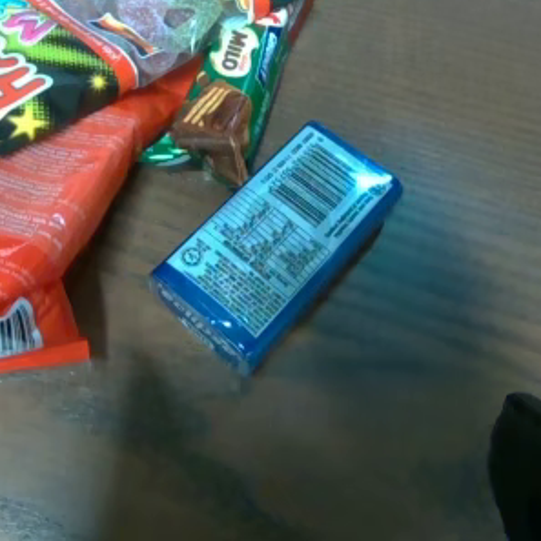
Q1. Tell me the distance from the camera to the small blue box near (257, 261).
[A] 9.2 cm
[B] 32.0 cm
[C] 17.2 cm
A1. [C] 17.2 cm

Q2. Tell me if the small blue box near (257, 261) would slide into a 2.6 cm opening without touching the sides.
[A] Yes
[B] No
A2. [B] No

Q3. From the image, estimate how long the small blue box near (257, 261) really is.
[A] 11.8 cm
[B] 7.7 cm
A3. [B] 7.7 cm

